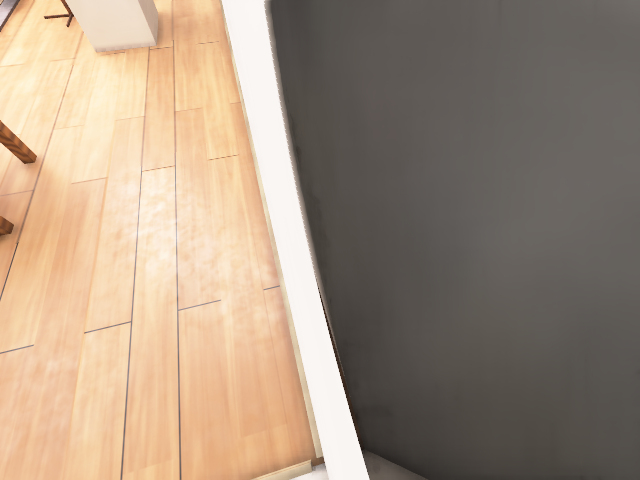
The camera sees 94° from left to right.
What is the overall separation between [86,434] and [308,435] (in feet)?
1.784

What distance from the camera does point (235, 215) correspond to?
3.562 feet

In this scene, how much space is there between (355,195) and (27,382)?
1.022m

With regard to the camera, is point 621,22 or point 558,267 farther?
point 558,267

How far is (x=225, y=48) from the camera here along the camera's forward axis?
5.647 feet

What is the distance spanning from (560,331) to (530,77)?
3.85 inches

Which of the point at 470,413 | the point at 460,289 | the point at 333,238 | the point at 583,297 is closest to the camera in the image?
the point at 583,297

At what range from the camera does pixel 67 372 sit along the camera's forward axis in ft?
2.628

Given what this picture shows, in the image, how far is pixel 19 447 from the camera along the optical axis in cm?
71.2

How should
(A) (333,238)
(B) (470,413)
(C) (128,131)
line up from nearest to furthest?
(B) (470,413)
(A) (333,238)
(C) (128,131)

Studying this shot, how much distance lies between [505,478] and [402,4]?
11.29 inches

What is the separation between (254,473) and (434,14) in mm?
877

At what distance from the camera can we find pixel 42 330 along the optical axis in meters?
0.859

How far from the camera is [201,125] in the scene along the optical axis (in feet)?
4.439

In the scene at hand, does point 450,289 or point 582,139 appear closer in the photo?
point 582,139

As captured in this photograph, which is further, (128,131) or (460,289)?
(128,131)

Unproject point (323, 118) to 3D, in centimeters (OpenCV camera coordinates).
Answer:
(0.5, -16.9, 41.4)

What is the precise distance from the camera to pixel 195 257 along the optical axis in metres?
0.992

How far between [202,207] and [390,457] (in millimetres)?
959

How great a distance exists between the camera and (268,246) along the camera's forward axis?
1.018m

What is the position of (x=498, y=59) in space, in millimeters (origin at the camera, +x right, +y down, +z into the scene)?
(72, -72, 119)

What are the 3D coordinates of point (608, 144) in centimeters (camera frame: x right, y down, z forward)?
(8.6, -2.8, 8.8)

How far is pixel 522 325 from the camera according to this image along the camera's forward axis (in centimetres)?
13.7
